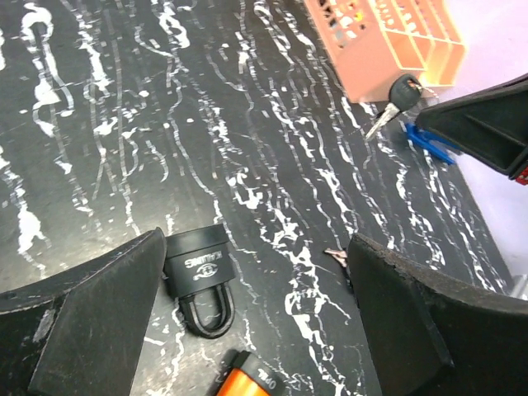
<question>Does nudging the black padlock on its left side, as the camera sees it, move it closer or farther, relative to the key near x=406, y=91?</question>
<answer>Closer.</answer>
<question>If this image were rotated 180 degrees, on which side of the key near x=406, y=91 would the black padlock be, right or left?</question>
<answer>Right.</answer>
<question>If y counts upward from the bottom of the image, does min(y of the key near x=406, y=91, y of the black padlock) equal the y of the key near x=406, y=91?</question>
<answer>No.</answer>
